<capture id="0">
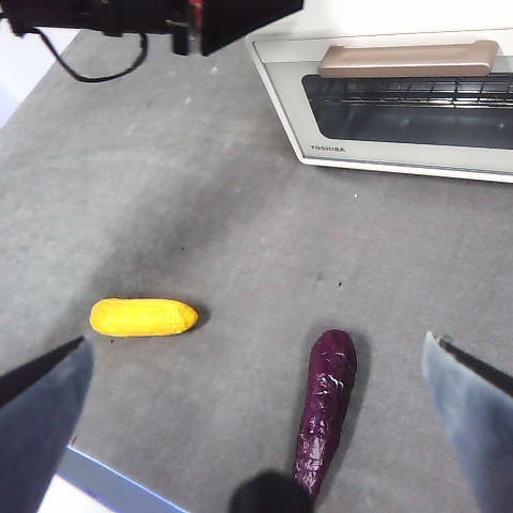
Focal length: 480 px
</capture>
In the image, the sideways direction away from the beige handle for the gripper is left.
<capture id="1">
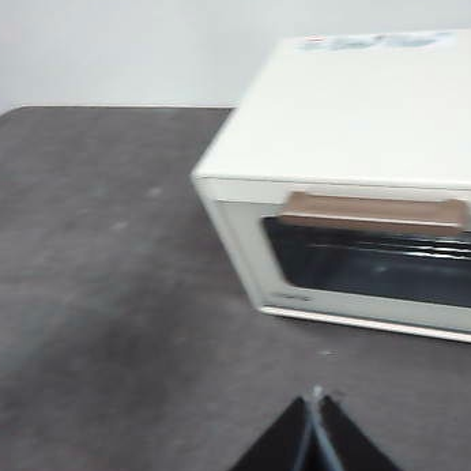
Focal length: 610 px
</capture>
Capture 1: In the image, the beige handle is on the right.
